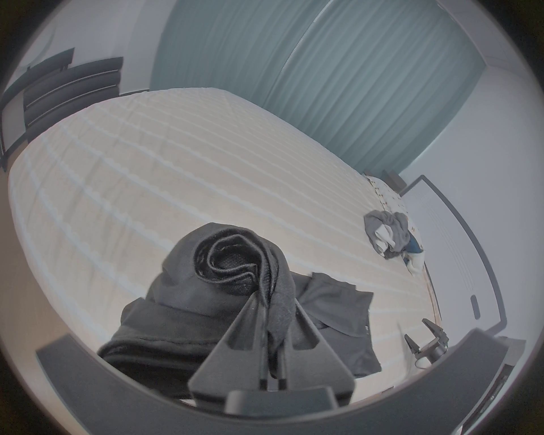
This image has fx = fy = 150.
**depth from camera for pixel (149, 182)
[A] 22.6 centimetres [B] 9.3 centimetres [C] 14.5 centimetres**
A

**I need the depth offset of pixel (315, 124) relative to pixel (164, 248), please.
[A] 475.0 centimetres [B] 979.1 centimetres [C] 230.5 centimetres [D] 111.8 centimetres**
D

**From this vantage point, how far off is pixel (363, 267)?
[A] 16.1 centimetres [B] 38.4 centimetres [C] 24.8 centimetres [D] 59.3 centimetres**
B

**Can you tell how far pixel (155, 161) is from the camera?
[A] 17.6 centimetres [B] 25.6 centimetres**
B

